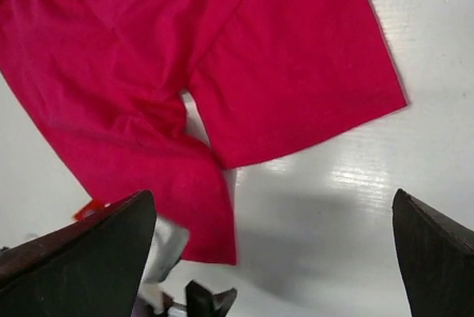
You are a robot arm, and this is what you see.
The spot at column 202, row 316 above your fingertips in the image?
no

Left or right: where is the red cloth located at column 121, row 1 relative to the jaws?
left

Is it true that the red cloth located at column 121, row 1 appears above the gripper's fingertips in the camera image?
yes

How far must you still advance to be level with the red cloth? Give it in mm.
~323 mm

